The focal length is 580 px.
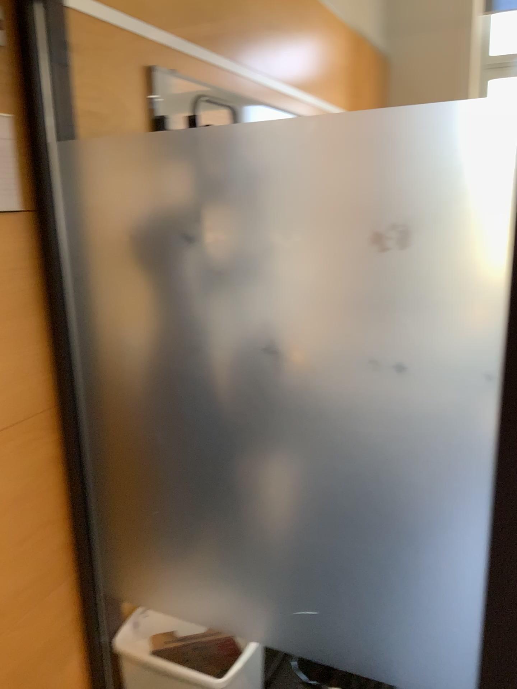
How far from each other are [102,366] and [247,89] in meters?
1.42

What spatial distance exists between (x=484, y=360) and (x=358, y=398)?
26 cm

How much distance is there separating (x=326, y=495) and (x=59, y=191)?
950 millimetres

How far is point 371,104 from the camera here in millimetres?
3818

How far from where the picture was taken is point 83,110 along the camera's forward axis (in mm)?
1521

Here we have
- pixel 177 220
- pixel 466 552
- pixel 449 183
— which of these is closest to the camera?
pixel 449 183

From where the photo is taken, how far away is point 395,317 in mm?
1126

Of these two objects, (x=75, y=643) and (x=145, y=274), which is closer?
(x=145, y=274)

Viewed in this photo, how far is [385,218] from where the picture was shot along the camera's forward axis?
1096mm

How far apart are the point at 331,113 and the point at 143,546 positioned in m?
1.19

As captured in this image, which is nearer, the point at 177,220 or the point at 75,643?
the point at 177,220

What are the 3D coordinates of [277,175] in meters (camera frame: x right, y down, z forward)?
(0.04, -0.32, 1.15)

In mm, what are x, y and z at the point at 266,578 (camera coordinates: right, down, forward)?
(22, 589, 1408)

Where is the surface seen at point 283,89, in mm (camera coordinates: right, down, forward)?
(115, -1126, 2621)

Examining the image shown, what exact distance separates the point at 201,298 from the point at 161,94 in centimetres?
74

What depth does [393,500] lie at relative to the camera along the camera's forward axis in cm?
122

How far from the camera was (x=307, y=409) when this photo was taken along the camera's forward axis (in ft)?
4.10

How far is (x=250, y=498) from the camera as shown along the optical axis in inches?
54.5

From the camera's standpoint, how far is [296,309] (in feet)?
3.95

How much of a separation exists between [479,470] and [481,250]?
0.42 metres

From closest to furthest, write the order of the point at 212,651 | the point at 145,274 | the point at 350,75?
the point at 145,274
the point at 212,651
the point at 350,75

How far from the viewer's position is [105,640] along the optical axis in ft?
5.67

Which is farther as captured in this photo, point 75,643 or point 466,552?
point 75,643
